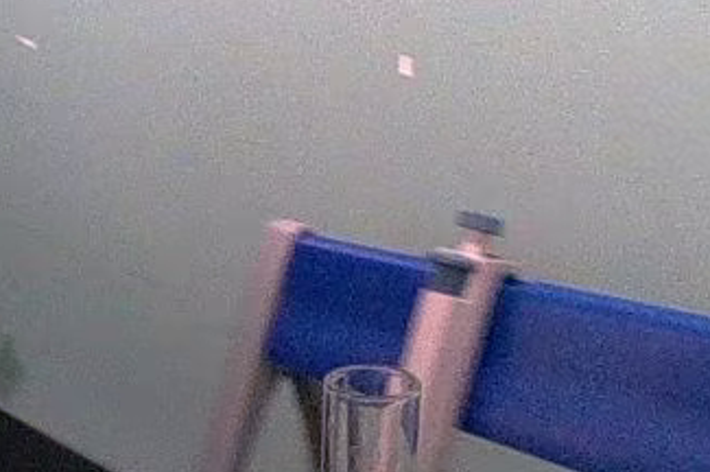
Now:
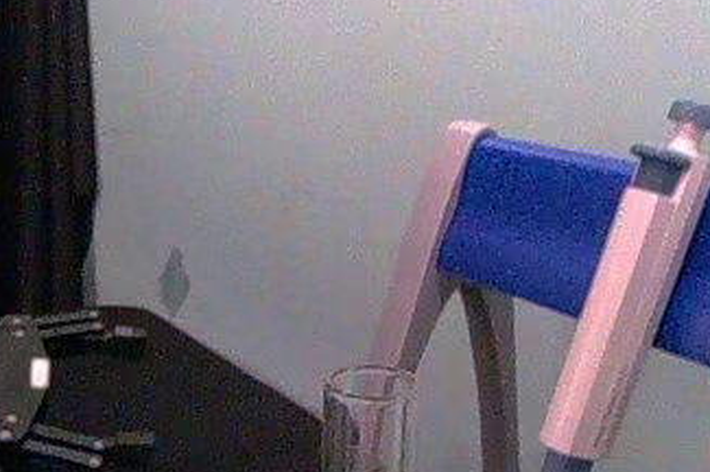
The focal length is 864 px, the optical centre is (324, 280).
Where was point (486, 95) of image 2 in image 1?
[303, 196]
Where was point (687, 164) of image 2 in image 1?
[474, 268]
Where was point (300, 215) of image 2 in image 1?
[134, 302]
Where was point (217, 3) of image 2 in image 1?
[42, 94]
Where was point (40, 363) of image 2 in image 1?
out of view
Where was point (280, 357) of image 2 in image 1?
[121, 445]
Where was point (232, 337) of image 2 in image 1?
[71, 427]
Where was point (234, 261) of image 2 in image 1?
[70, 349]
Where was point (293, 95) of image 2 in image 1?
[122, 185]
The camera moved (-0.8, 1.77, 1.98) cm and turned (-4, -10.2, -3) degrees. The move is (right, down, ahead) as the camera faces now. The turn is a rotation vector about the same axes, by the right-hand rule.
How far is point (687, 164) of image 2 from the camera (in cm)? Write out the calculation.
Match in image 1: (474, 268)
Lens distortion: small
Corrected for the turn = (474, 268) rotated by (4, 10.2, 3) degrees = (642, 218)
Disparity in y = 218 − 164 = 54 px
Pixels from centre = 218 − 280 = -62 px
Depth = (focal length × move down − pixels from centre × move ahead) / disparity = (864 × 1.77 − (-62) × 1.98) / 54 = (1529.28 − (-122.76)) / 54 = 1652.04 / 54 = 30.6 cm
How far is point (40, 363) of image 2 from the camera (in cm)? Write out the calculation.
Match in image 1: out of view, so can't triangulate
Estimated depth ≈ 42.9 cm
